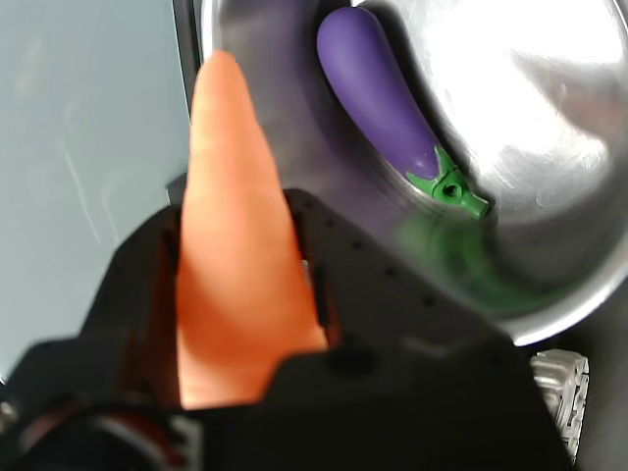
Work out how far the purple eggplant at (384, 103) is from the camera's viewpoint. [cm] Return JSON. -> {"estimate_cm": 22.1}
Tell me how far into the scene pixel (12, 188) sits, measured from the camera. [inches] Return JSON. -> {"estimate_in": 12.9}
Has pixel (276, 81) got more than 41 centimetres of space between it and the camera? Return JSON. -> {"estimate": false}
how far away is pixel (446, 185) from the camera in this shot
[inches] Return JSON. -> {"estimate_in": 9.0}
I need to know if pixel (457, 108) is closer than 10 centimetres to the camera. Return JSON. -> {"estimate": false}
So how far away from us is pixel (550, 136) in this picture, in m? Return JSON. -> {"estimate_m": 0.182}
